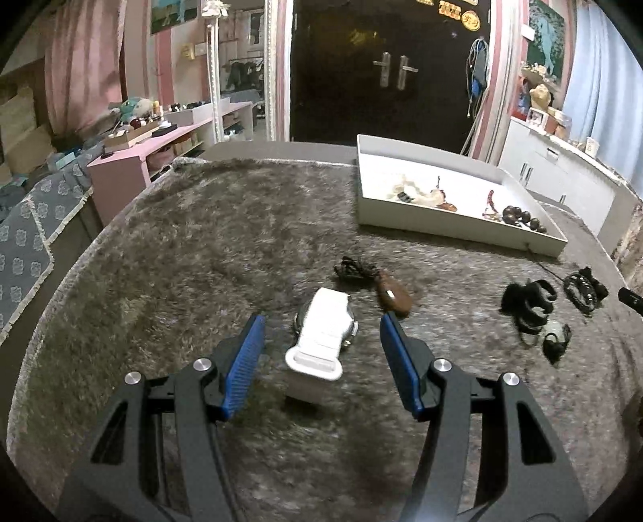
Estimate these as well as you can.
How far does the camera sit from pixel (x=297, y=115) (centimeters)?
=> 164.6
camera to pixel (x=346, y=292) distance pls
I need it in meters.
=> 0.193
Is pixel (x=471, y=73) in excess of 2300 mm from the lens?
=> no
